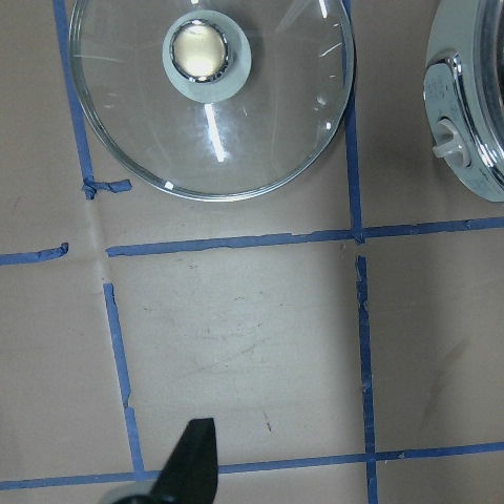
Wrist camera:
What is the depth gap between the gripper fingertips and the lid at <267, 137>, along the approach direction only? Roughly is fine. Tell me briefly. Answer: Approx. 11 inches.
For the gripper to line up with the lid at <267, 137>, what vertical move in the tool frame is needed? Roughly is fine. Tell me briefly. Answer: Roughly 5 inches up.
